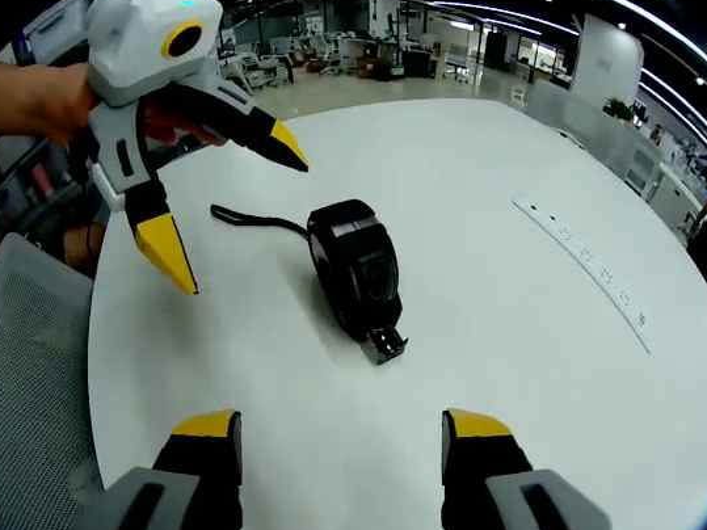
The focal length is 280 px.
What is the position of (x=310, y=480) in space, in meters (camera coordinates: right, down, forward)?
(-0.028, 0.142, 0.141)

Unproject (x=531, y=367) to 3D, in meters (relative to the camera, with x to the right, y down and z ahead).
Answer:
(0.154, 0.085, 0.191)

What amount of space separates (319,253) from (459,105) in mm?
728

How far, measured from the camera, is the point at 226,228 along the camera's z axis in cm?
30.3

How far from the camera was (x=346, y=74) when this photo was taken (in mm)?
4170

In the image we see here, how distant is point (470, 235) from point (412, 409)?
0.660 feet

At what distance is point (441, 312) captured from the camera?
22.9 centimetres

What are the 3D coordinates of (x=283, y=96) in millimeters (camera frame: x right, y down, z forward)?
(-927, -2338, 3240)

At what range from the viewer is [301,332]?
21.7 cm

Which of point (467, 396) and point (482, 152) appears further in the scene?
point (482, 152)

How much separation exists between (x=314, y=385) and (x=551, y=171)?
1.863ft

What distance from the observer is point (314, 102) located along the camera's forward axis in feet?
9.530

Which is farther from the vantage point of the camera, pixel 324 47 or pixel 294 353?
pixel 324 47

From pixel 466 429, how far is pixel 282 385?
14.6 cm

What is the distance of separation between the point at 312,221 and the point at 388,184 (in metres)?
0.197

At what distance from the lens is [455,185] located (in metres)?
0.362

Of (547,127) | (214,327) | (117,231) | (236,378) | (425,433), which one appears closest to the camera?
(425,433)

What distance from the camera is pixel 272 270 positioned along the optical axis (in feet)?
0.852

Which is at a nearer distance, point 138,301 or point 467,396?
point 467,396

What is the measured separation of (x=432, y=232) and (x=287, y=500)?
28.2 cm

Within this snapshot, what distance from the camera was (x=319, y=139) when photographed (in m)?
0.460

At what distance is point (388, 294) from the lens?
0.599 ft

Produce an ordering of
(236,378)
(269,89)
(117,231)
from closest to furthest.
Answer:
(236,378), (117,231), (269,89)
